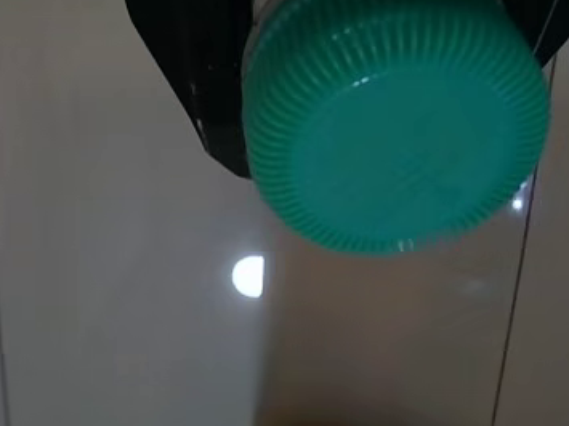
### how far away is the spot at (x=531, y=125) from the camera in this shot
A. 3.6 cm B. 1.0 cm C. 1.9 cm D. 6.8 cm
D

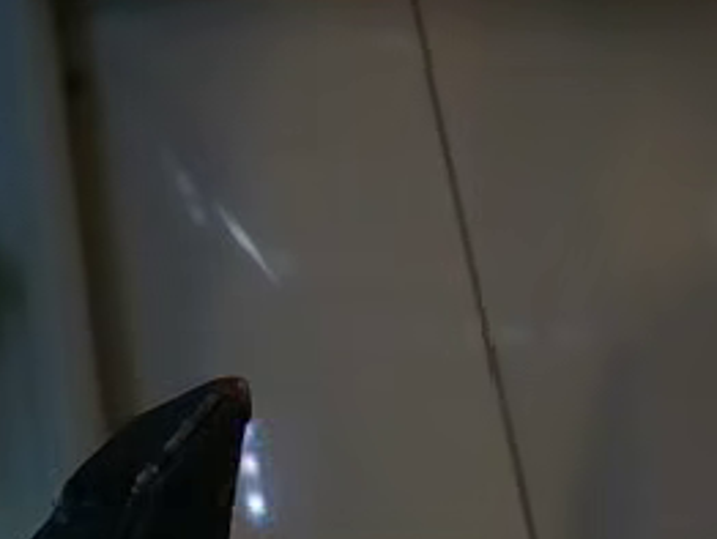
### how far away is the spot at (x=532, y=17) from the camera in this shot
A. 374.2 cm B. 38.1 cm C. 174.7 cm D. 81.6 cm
D

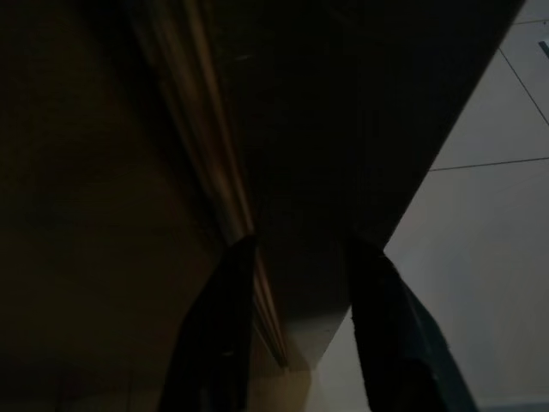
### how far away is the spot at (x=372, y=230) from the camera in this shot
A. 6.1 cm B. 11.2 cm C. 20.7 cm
B

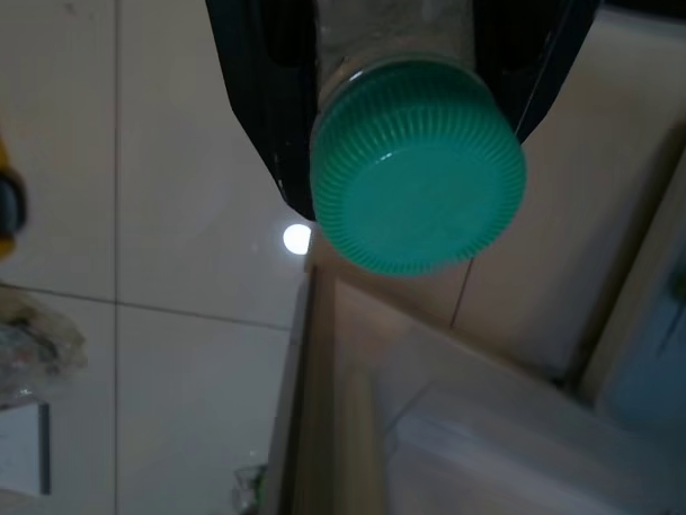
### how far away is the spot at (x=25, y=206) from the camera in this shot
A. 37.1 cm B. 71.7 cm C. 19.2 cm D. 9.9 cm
B

